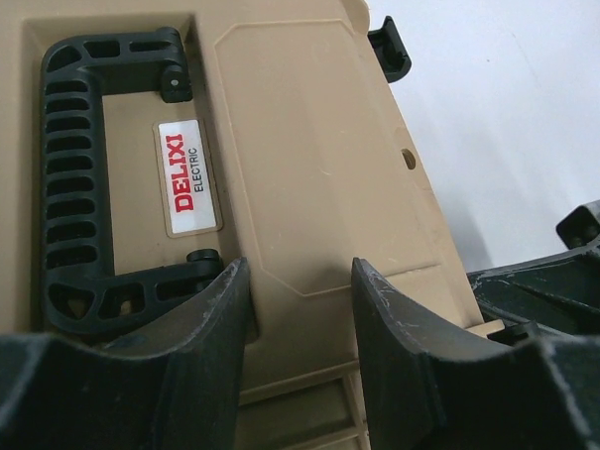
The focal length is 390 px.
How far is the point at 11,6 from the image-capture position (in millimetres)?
176

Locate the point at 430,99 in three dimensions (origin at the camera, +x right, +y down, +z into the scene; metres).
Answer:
(0.159, -0.152, 0.465)

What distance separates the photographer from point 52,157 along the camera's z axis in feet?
0.512

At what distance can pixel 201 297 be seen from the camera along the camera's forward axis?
107mm

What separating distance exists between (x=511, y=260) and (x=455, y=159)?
127mm

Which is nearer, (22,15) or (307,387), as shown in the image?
(307,387)

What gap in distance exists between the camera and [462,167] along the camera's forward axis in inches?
17.19

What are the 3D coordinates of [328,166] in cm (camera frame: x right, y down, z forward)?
(1.3, -2.7, 17.8)

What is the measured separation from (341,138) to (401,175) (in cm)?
3.4

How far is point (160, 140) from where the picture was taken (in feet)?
0.615

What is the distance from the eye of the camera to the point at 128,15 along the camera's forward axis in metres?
0.192

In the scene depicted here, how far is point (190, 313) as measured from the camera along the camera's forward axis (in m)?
0.095

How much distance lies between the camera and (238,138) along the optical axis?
0.576ft

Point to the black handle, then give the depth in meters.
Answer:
(76, 172), 0.154 meters

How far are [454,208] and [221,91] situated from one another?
31.3 cm

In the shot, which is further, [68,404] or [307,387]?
[307,387]

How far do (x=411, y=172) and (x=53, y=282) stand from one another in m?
0.163
